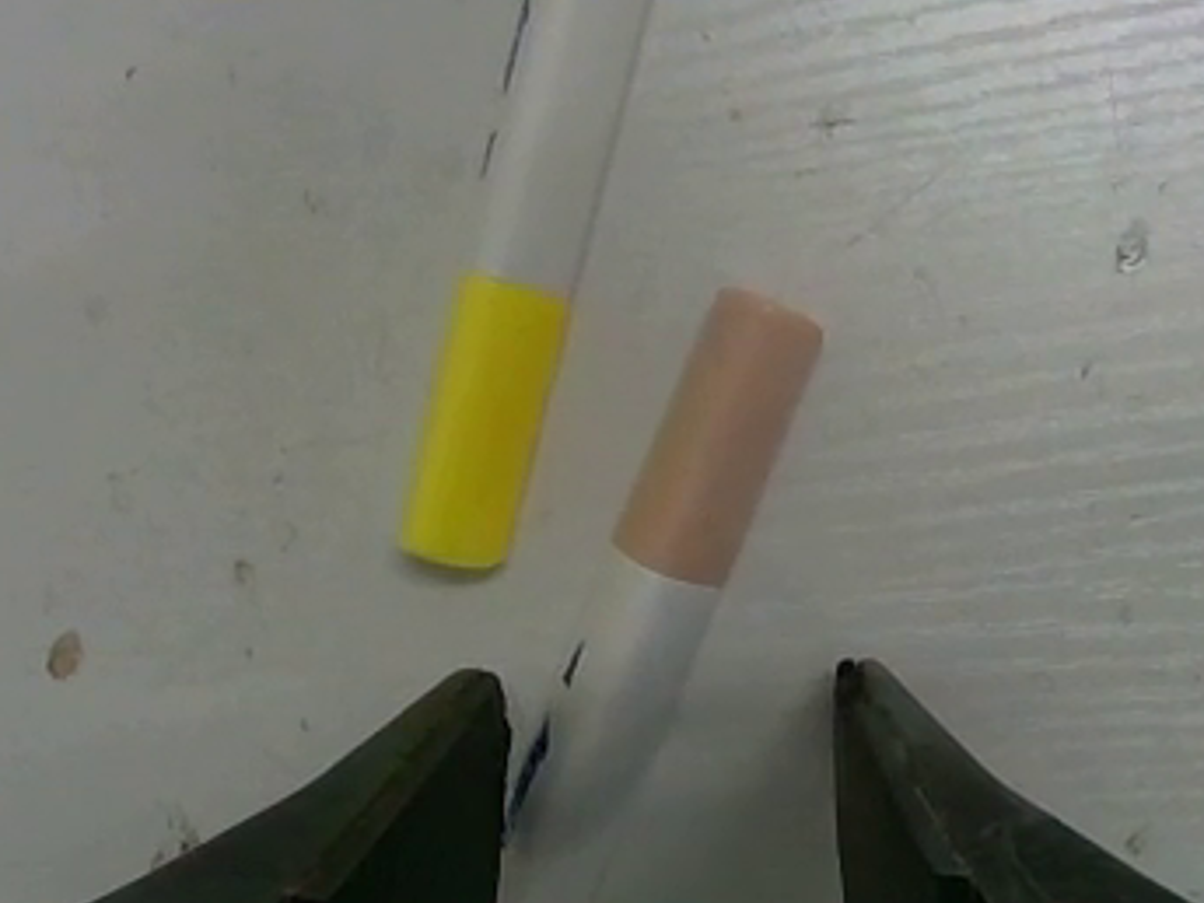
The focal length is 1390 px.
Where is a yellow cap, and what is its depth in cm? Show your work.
Location: (505, 341)
Opposite edges: (448, 566), (519, 284)
Size in the image = sqrt((519 - 448)^2 + (566 - 284)^2) = 291 px
Actual size: about 3.1 cm
Distance = focal length * actual size / size in the image = 1390 * 3.1 / 291 = 14.8 cm
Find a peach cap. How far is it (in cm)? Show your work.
Location: (754, 358)
Opposite edges: (665, 571), (773, 302)
Size in the image = sqrt((773 - 665)^2 + (571 - 302)^2) = 290 px
Actual size: about 3.1 cm
Distance = focal length * actual size / size in the image = 1390 * 3.1 / 290 = 14.9 cm
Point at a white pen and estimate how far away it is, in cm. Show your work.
Location: (589, 750)
Opposite edges: (529, 725), (641, 773)
Size in the image = sqrt((641 - 529)^2 + (773 - 725)^2) = 122 px
Actual size: about 1.4 cm
Distance = focal length * actual size / size in the image = 1390 * 1.4 / 122 = 16.0 cm
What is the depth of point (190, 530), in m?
0.156
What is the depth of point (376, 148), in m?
0.151
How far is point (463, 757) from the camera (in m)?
0.120
